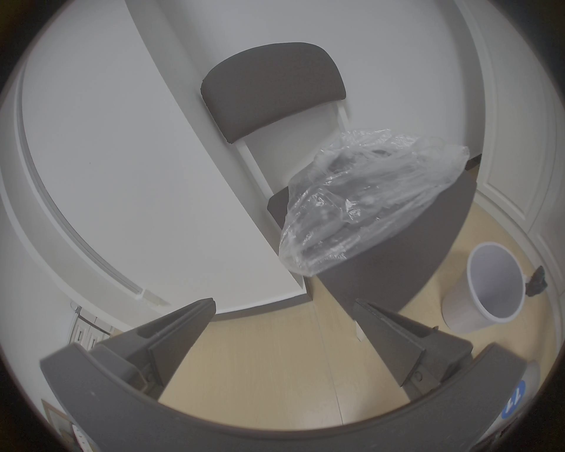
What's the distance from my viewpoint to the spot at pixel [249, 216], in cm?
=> 31.4 centimetres
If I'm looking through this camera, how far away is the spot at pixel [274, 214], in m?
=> 0.362 metres
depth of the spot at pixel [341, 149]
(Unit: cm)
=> 34.9 centimetres
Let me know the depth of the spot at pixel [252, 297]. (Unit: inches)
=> 21.3 inches
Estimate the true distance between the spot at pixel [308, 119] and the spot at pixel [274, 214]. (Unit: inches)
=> 13.4 inches
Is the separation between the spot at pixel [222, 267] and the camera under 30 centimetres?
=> no
